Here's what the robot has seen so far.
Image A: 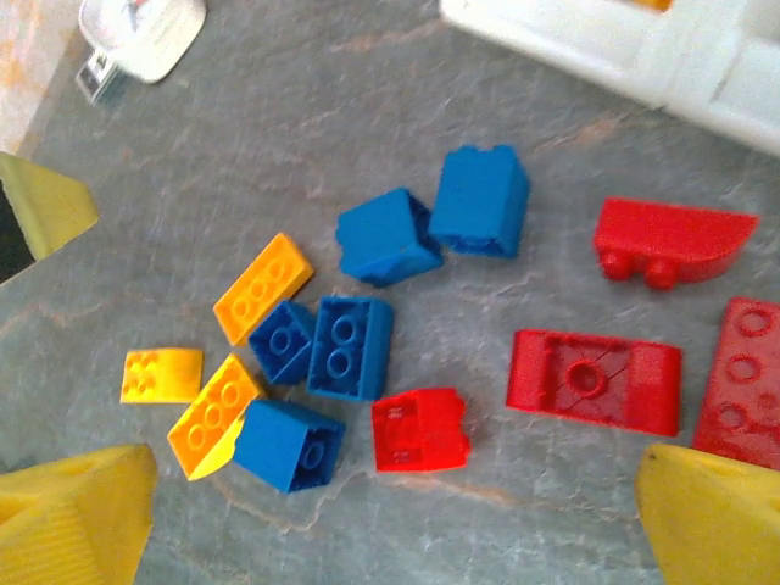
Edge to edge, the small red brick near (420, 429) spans 3.1cm.
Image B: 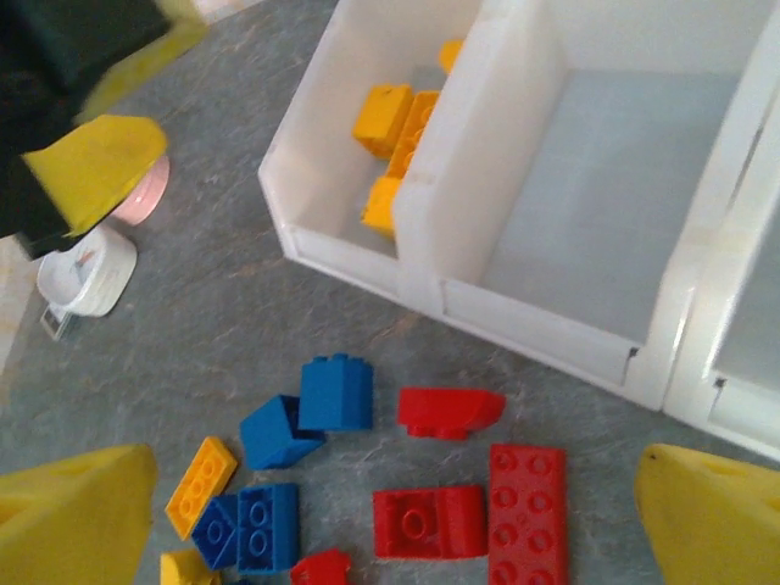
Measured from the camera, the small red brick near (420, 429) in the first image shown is 18.5cm away.
